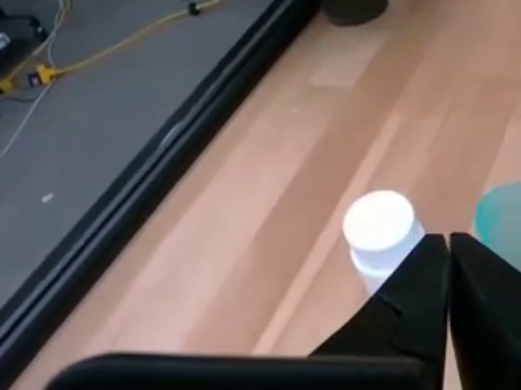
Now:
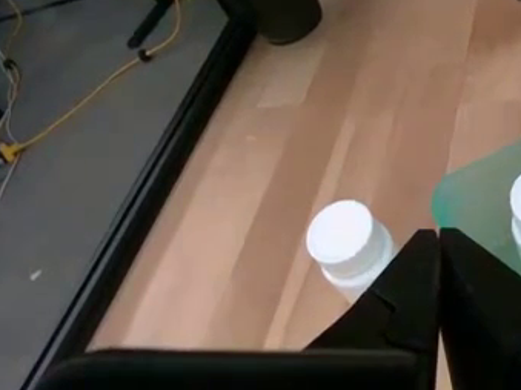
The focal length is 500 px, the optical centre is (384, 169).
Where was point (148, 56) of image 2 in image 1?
[197, 9]
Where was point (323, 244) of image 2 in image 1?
[359, 230]
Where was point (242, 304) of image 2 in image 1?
[258, 270]
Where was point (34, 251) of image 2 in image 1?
[50, 174]
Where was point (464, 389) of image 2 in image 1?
on the gripper
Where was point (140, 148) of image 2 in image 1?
[171, 97]
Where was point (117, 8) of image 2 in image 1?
out of view
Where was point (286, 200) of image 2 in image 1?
[320, 178]
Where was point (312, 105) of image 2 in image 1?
[362, 91]
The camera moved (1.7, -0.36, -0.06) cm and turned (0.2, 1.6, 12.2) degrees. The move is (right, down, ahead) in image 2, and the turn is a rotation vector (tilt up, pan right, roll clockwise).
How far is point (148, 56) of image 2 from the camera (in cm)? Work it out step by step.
In image 1: (197, 9)
Lens distortion: small
With the camera's turn undone = (197, 9) rotated by (-0.2, -1.6, -12.2) degrees = (151, 54)
Shift in x = 151 - 148 = 3 px, too small to triangulate
Depth by eye ~ 250.5 cm
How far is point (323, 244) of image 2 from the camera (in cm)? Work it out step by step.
In image 1: (359, 230)
Lens distortion: small
With the camera's turn undone = (359, 230) rotated by (-0.2, -1.6, -12.2) degrees = (359, 237)
Shift in x = 359 - 323 = 36 px
Pixels from centre = 359 - 384 = -25 px
Depth = (focal length * move right - pixels from centre * move ahead) / shift = (500 * 1.7 - (-25) * (-0.06)) / 36 = (850 - 1.5) / 36 = 848.5 / 36 = 23.6 cm
